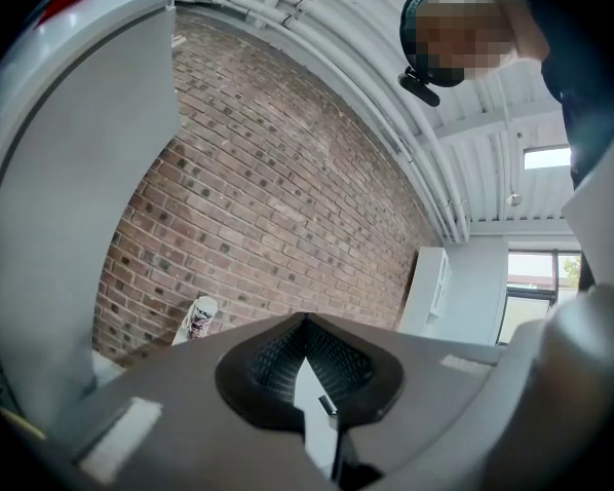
Input: Estimate how far from the lens pixel x=299, y=214 is.
Output: 77.6 cm
Input: which is deeper the brick wall located at x=281, y=186 or pixel x=171, y=217
Output: The brick wall located at x=281, y=186
Input: In this image, is pixel x=329, y=332 over 20 cm away from the camera?
Output: No
Input: When you look at this picture and think about how far things are from the camera, which would you say is nearer, pixel x=221, y=316 or pixel x=335, y=326?
Output: Pixel x=335, y=326
